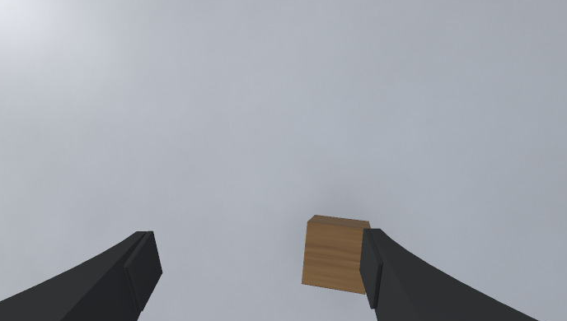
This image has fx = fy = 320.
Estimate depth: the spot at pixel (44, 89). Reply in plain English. From the lens, the spot at pixel (44, 89) is about 21.4 centimeters away.
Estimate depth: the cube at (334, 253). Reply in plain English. From the lens, the cube at (334, 253) is about 14.0 centimeters away.
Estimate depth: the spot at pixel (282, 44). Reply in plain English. From the lens, the spot at pixel (282, 44) is about 17.9 centimeters away.
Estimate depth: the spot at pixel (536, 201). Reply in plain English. From the lens, the spot at pixel (536, 201) is about 14.8 centimeters away.
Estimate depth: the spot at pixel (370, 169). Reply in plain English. From the lens, the spot at pixel (370, 169) is about 16.6 centimeters away.
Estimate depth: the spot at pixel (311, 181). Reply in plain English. From the lens, the spot at pixel (311, 181) is about 17.2 centimeters away.
